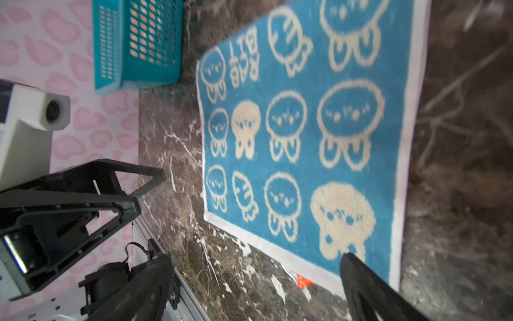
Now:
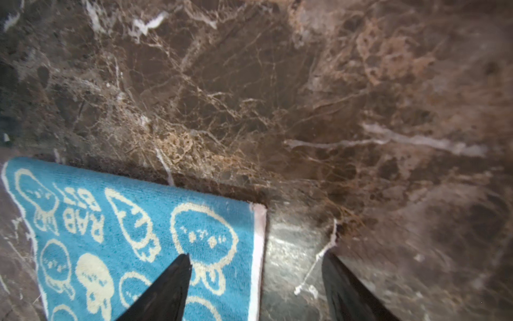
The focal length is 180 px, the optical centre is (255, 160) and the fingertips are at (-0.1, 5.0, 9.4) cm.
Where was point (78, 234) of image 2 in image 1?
[240, 85]
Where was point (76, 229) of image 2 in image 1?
[239, 81]
